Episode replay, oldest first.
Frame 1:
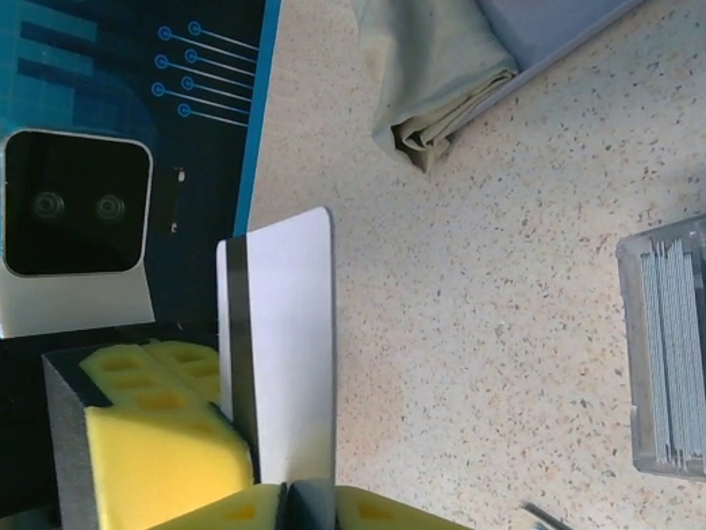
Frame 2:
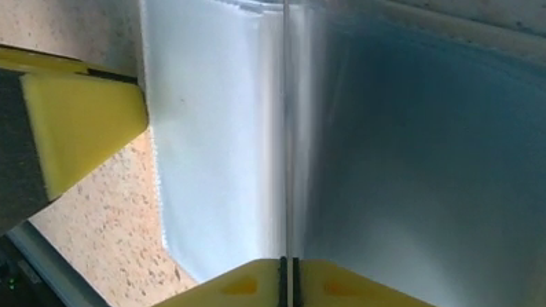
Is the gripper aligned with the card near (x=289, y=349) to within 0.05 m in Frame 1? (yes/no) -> yes
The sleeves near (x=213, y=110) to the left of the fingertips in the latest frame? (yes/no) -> yes
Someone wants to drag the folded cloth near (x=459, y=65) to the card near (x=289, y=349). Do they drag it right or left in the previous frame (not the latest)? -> left
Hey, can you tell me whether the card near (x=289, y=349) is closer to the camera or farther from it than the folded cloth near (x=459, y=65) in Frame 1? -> closer
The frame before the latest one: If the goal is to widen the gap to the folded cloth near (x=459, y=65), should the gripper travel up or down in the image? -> down
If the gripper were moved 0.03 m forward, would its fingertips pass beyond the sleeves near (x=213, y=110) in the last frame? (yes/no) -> no
